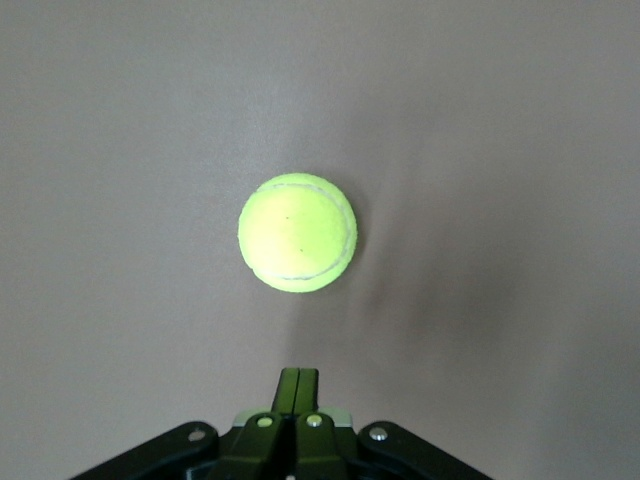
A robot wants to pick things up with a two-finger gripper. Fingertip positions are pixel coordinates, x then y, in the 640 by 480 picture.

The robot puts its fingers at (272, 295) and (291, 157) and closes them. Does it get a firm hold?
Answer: Yes

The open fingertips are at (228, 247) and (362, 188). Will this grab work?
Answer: Yes

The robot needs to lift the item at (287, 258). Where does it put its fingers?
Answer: [[256, 169], [342, 291]]

